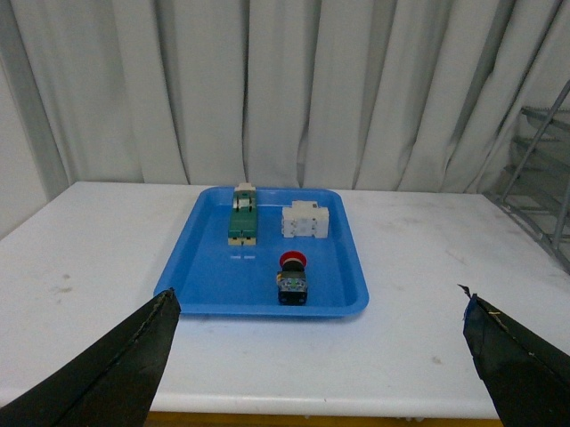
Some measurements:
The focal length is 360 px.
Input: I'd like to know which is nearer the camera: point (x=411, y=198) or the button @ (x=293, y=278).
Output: button @ (x=293, y=278)
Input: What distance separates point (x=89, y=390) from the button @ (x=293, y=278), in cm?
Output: 39.6
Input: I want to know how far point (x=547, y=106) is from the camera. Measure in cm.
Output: 63.5
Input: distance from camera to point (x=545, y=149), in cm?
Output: 64.4
